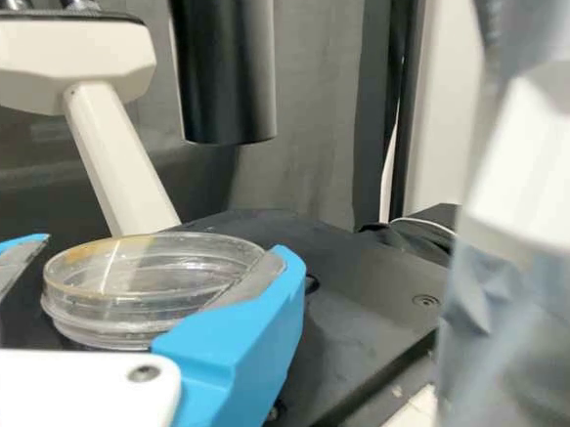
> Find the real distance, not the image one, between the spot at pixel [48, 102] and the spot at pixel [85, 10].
They're about 3.2 inches apart.
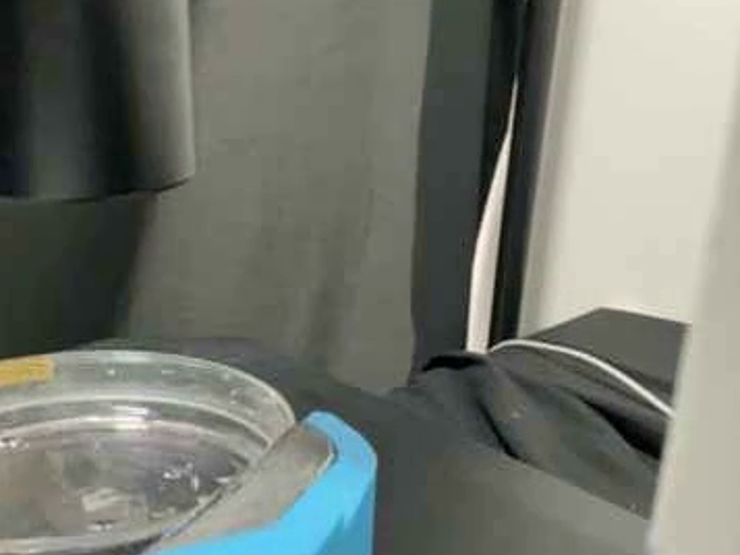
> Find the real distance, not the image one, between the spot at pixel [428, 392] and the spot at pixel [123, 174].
They're about 18.5 inches apart.
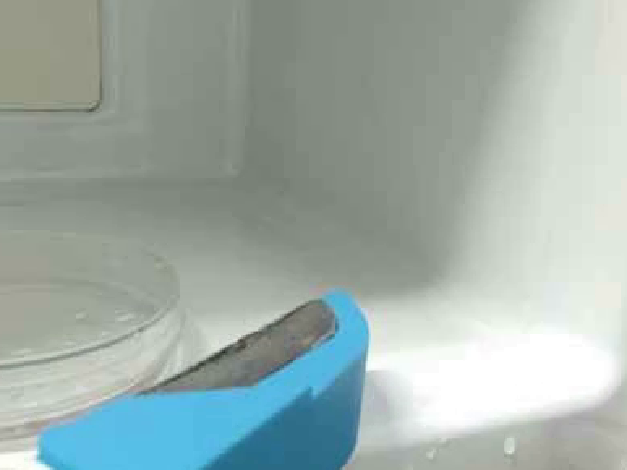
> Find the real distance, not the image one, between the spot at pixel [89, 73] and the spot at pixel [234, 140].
They're about 3.4 inches apart.
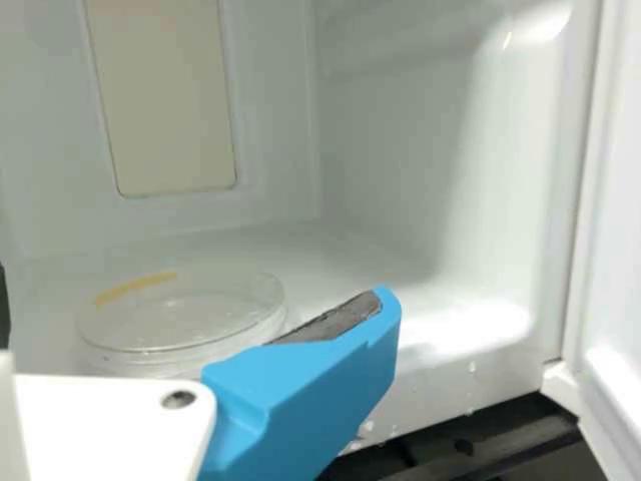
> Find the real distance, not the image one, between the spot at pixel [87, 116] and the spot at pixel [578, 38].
They're about 12.7 inches apart.
